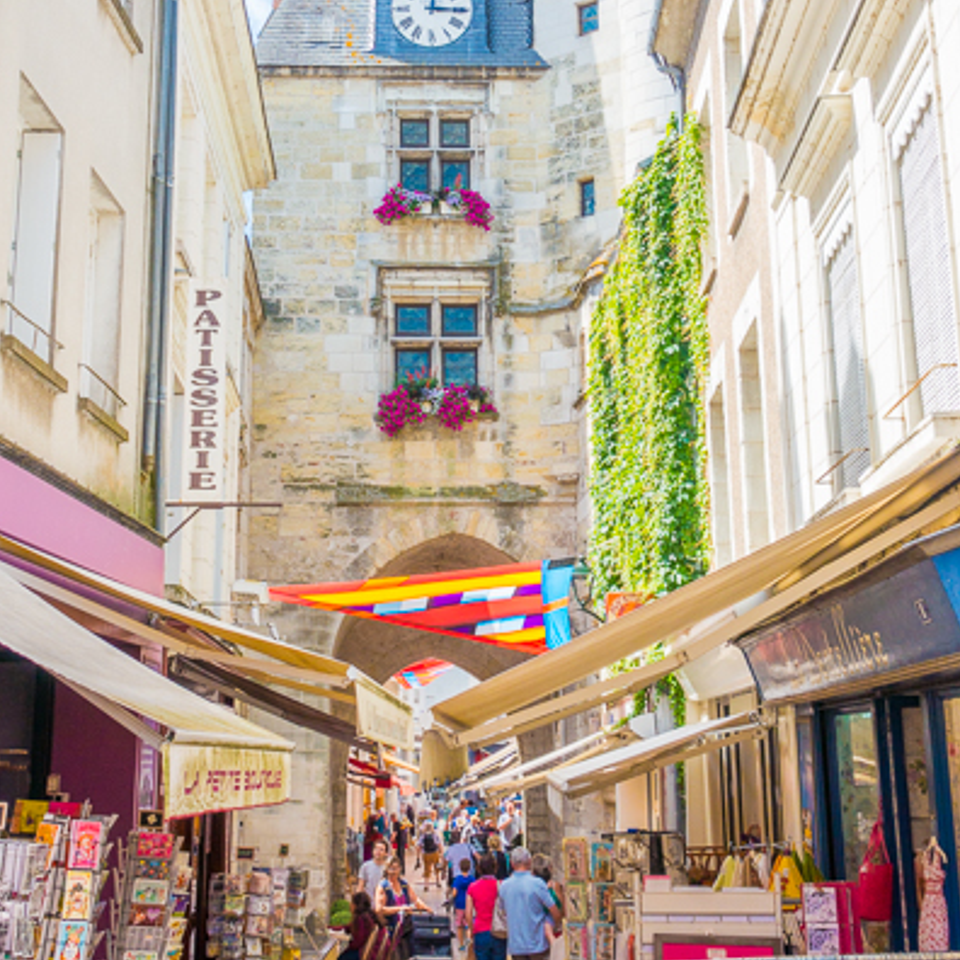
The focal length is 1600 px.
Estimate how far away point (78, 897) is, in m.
5.219
